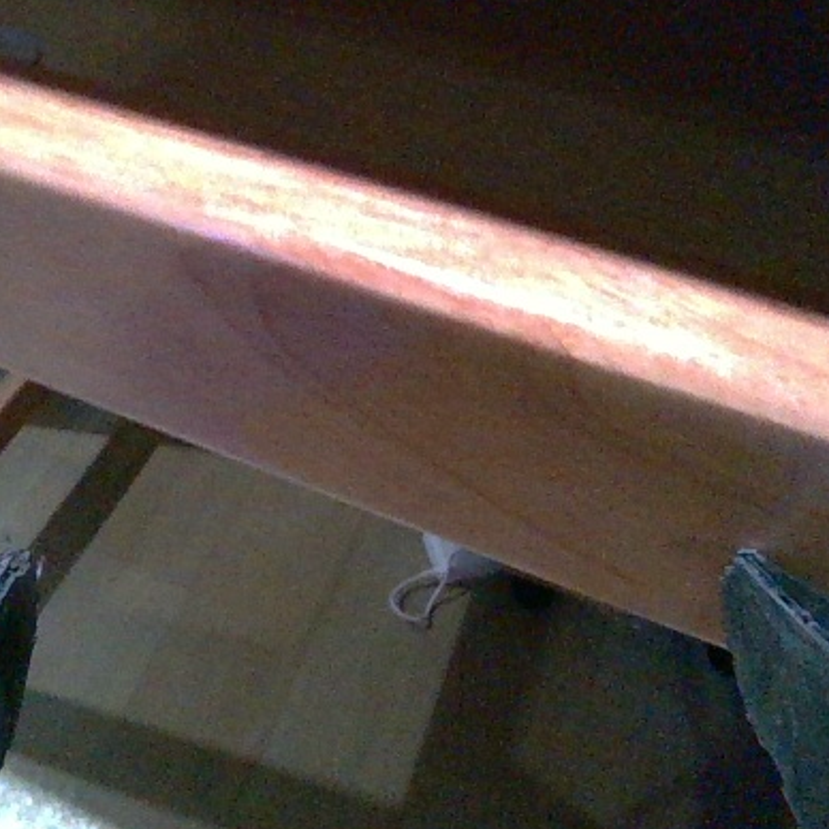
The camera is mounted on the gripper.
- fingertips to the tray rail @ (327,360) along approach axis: 1.7 centimeters
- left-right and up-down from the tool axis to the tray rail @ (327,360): 0.5 centimeters to the left and 2.1 centimeters up
